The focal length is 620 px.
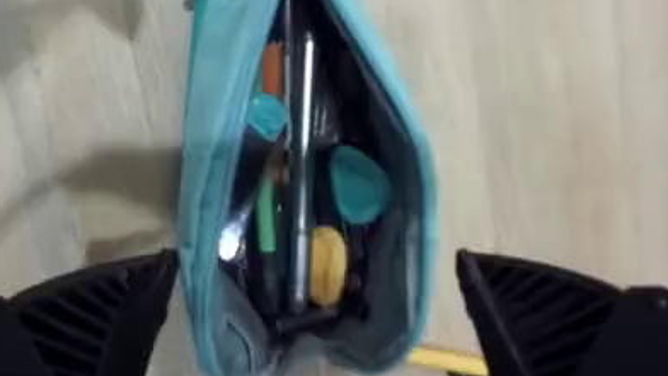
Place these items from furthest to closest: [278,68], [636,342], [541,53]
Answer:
[541,53] > [278,68] > [636,342]

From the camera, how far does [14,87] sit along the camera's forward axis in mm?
307

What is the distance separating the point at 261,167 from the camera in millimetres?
307

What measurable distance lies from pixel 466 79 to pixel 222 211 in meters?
0.182

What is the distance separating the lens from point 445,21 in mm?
355

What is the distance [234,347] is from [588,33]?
0.272 m

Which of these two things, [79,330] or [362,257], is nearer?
[79,330]

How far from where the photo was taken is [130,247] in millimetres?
328

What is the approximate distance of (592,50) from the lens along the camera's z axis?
0.378m

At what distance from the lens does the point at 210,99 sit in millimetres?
256

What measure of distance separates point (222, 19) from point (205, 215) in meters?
0.086

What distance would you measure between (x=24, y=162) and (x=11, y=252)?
47 mm

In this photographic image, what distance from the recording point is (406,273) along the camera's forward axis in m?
0.269

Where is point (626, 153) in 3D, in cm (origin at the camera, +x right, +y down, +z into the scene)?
(18.0, -2.1, 39.2)

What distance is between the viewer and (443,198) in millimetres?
367

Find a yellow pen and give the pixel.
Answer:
[450,361]

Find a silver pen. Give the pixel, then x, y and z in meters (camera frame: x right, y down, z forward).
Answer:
(302, 170), at (-0.016, -0.008, 0.309)

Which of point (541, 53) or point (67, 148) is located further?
point (541, 53)

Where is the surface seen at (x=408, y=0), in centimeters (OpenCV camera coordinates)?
(4.0, -10.3, 34.8)
